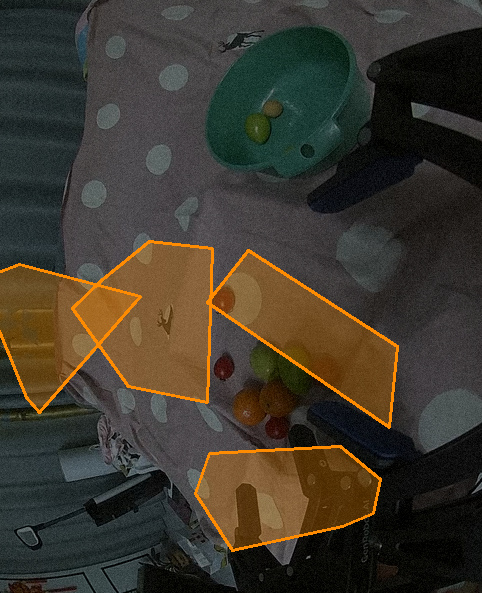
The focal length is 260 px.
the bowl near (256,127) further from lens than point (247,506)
yes
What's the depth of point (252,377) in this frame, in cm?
32.9 centimetres
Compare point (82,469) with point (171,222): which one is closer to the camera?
point (171,222)
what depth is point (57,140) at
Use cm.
67.3 centimetres
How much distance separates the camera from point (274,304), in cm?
30.6 centimetres
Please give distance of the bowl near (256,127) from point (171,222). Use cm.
25.3 centimetres
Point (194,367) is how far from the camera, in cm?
39.0 centimetres
